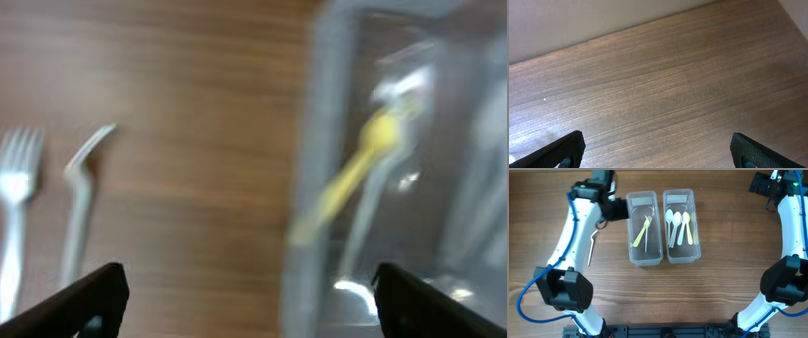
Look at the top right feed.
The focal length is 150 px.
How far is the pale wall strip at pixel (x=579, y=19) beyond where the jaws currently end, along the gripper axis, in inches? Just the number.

10.2

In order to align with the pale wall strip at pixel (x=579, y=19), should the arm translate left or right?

left

